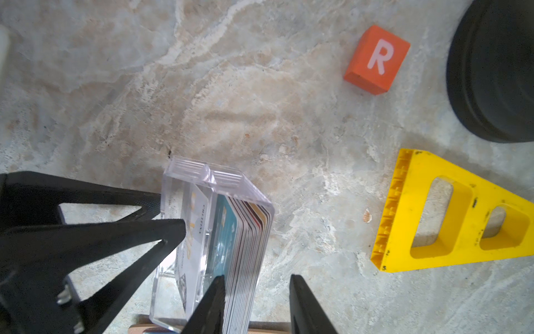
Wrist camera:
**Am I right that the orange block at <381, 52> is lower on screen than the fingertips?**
No.

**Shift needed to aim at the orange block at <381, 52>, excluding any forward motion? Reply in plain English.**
The horizontal and vertical correction to target the orange block at <381, 52> is 8.5 cm right and 10.2 cm up.

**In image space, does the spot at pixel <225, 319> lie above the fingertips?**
No.

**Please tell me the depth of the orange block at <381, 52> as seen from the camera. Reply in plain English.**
From where the picture was taken, the orange block at <381, 52> is about 12.6 cm away.

